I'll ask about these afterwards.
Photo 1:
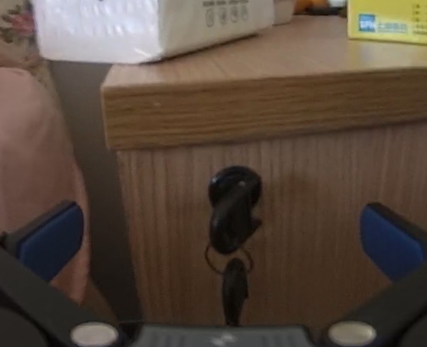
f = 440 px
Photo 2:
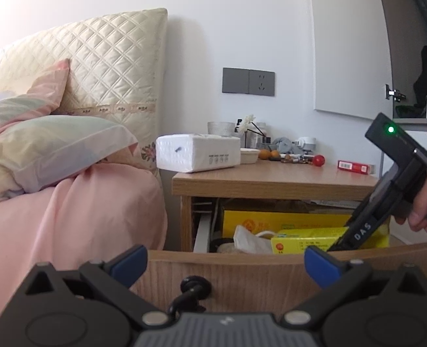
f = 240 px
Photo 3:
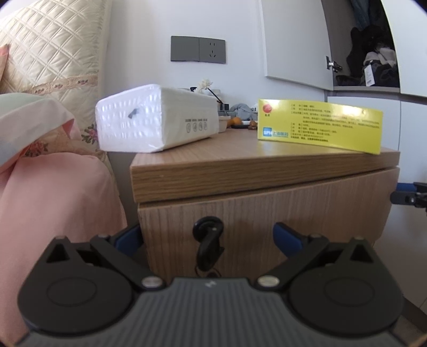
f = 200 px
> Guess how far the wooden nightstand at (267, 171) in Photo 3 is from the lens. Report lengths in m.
0.145
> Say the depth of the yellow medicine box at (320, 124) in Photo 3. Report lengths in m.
0.201
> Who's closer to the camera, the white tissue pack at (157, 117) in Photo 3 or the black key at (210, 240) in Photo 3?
black key
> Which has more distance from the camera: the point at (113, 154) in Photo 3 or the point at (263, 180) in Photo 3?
point at (113, 154) in Photo 3
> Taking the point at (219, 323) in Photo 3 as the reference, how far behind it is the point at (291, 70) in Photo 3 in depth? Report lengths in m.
0.555
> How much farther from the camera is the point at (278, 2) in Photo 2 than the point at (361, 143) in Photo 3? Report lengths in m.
0.515
